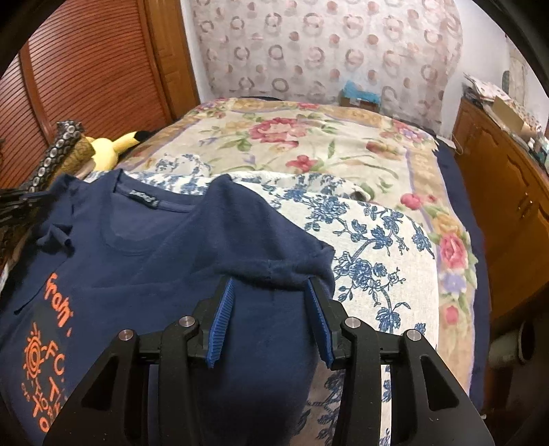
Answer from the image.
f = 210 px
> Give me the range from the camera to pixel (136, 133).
Relative to the camera, pixel (136, 133) sits at a depth of 66.7 cm.
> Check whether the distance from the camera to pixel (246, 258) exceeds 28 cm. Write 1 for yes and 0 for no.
0
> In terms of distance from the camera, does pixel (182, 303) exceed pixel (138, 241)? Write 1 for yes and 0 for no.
0
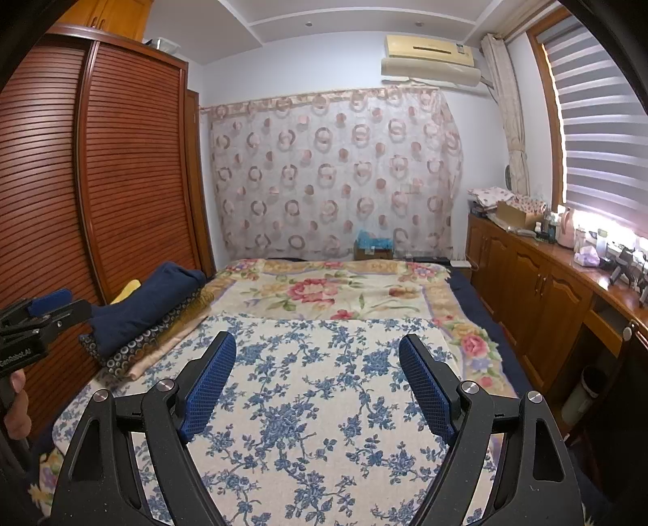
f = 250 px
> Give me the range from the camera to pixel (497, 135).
Relative to the camera, pixel (497, 135) sits at a depth of 162.2 cm.
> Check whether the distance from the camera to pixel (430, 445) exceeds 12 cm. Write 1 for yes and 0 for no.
1
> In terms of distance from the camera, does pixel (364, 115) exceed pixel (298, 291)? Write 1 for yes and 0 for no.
1
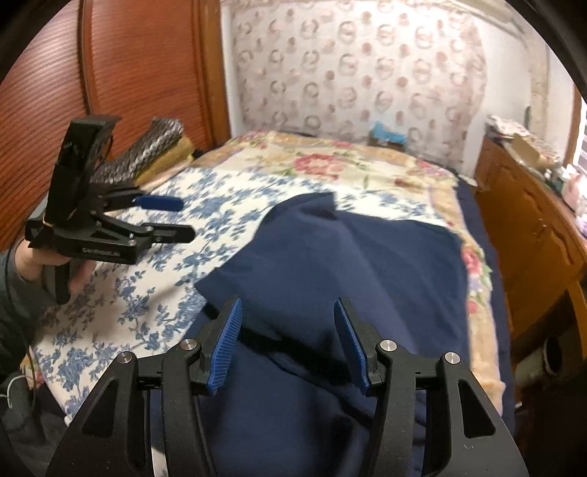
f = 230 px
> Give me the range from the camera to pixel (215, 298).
Relative to the camera, pixel (215, 298) sits at a depth of 16.7 cm.
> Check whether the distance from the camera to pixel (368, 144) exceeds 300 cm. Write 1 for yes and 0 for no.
0
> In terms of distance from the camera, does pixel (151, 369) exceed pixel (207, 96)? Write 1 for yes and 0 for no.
0
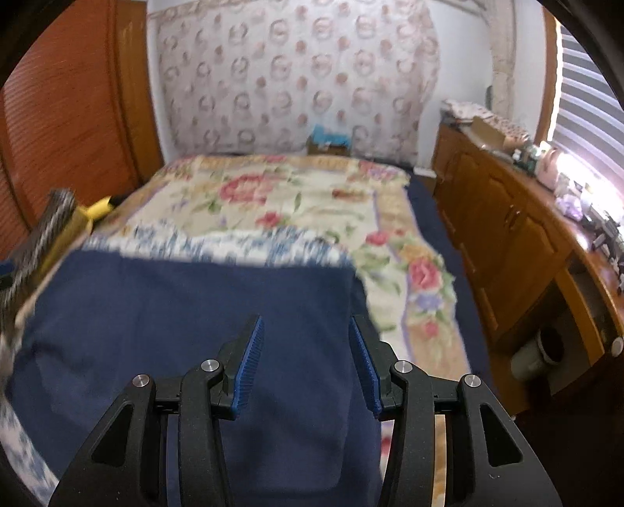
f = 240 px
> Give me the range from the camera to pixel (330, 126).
Relative to the camera, pixel (330, 126) sits at a depth of 172.0 cm.
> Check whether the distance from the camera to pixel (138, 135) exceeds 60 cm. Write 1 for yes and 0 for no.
1
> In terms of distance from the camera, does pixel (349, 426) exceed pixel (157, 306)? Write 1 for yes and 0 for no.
0
